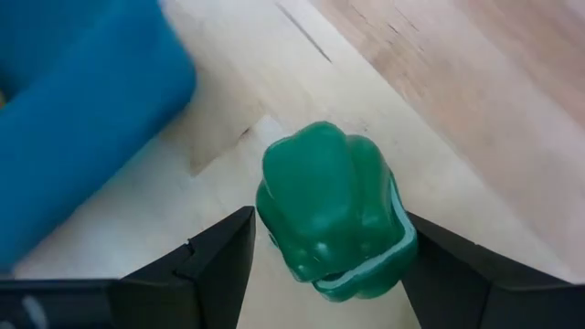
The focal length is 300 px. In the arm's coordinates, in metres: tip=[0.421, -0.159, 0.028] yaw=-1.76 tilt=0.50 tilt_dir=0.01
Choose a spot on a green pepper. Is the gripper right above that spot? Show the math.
Green pepper: at (335, 206)
Going straight down, the gripper lands at: (322, 219)
Gap right in the picture ≈ 0.004 m
Gap up in the picture ≈ 0.005 m
Picture right, in the arm's axes = (cos(yaw), sin(yaw)) = (cos(-1.76), sin(-1.76)) = (-0.188, -0.982)
Picture up, in the arm's axes = (-sin(yaw), cos(yaw)) = (0.982, -0.188)
Move = gap right × picture right + gap up × picture up = 0.004 × (-0.188, -0.982) + 0.005 × (0.982, -0.188) = (0.004, -0.005) m
Target = tip + move = (0.421, -0.159) + (0.004, -0.005) = (0.425, -0.164) m
Length of the move = √(0.004² + (-0.005)²) = 0.006 m
Lined up (within 0.02 m)? 0.006 < 0.02, so yes
